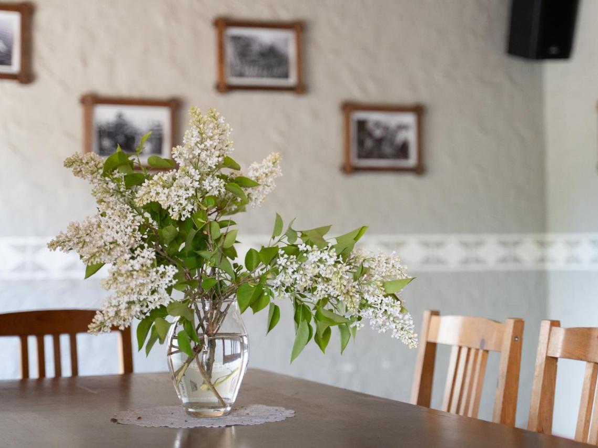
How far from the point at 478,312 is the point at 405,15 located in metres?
1.70

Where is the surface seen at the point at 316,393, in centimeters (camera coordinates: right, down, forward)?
(4, 41, 193)

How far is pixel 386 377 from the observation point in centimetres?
424

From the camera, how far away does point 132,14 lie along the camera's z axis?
13.1 ft

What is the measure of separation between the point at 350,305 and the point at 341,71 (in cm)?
300

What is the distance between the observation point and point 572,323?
4.35 meters

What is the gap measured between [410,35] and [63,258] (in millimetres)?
2197

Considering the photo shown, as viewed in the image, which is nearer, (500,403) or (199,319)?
(199,319)

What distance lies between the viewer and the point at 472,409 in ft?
6.60

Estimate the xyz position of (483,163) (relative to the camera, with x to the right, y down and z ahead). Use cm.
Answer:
(104, -34, 449)

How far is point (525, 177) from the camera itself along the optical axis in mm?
4561

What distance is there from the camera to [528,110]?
4580 mm

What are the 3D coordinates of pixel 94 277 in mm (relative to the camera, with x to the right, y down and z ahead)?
(-985, 256, 3834)

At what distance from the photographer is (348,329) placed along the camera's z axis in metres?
1.51

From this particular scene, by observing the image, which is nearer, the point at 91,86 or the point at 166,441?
the point at 166,441

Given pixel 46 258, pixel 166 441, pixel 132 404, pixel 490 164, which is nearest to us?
pixel 166 441

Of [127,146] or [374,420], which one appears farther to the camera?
[127,146]

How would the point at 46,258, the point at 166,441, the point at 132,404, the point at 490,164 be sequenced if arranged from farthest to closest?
the point at 490,164, the point at 46,258, the point at 132,404, the point at 166,441

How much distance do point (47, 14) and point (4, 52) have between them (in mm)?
279

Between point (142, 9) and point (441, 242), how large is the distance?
79.1 inches

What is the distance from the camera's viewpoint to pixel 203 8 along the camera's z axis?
4.07m

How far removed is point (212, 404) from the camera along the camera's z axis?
5.15 ft

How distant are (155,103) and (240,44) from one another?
0.55 meters
